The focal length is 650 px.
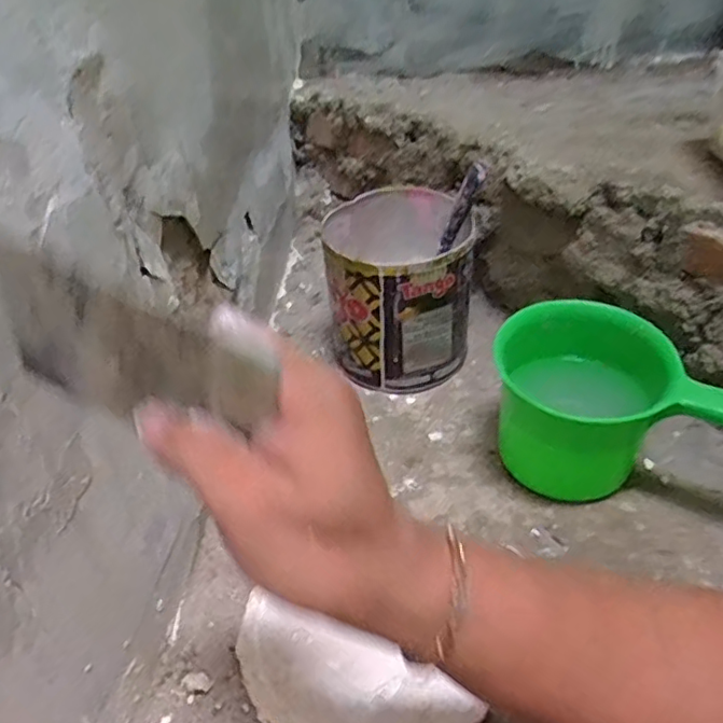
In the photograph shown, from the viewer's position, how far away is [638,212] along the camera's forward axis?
544 millimetres

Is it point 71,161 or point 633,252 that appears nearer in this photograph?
point 71,161

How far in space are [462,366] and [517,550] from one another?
231 millimetres

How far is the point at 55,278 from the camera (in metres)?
0.299

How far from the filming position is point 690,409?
0.461 meters

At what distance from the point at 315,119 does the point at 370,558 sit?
74.3 centimetres

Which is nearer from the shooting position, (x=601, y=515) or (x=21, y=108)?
(x=21, y=108)

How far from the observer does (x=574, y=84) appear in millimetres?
839

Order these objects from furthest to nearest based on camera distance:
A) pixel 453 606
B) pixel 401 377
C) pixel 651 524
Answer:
pixel 401 377 > pixel 651 524 > pixel 453 606

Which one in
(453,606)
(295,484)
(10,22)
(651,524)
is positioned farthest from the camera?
(651,524)

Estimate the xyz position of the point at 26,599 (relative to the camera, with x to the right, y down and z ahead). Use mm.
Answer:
(-146, 104, 283)

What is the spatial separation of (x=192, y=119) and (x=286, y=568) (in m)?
0.420

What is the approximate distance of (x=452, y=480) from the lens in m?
0.565

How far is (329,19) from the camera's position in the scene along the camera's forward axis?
2.852ft

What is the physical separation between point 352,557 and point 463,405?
0.442 m

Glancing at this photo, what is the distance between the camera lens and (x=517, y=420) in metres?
0.536

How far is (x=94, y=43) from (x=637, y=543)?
0.503 metres

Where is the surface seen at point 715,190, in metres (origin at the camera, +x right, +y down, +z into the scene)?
(0.287, -0.139, 0.521)

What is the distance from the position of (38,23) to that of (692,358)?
1.710ft

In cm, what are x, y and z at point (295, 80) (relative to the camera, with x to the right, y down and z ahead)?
(-8.8, -37.8, 86.4)

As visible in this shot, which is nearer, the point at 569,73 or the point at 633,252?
the point at 633,252

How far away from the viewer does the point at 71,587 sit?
319 mm

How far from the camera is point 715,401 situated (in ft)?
1.487
